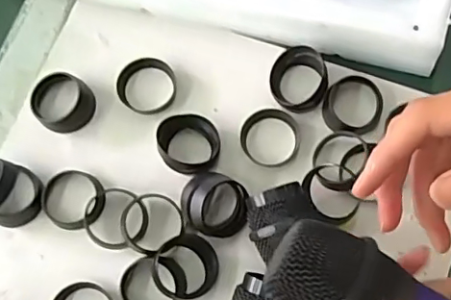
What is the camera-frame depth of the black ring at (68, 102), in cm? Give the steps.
Edge pixels: (29, 103), (96, 103)
Real span across the line of sight ≈ 5.0 cm
Apparent span = 96 - 29 = 67 px
Focal length ≈ 540 px
Depth = focal length · real span / apparent span = 540 · 5.0 / 67 = 40.3 cm
